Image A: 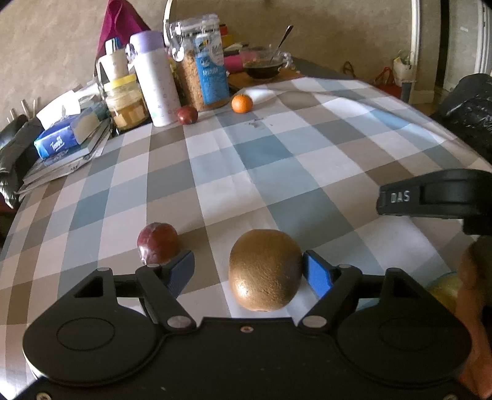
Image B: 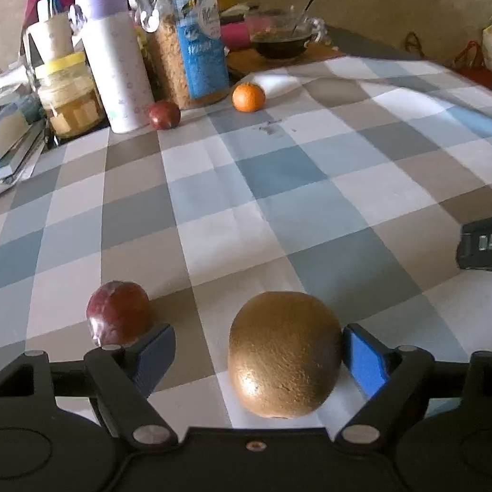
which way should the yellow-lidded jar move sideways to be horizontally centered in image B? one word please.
Right

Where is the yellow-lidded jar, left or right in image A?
Left

